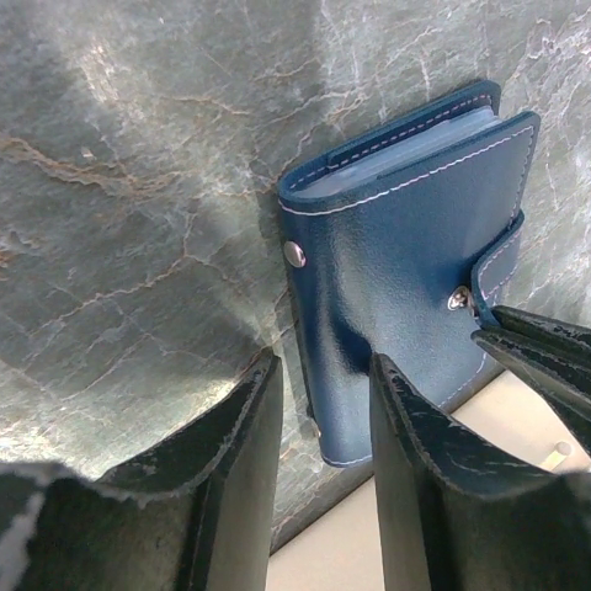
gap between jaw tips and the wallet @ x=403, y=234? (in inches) Approx. 1.7 inches
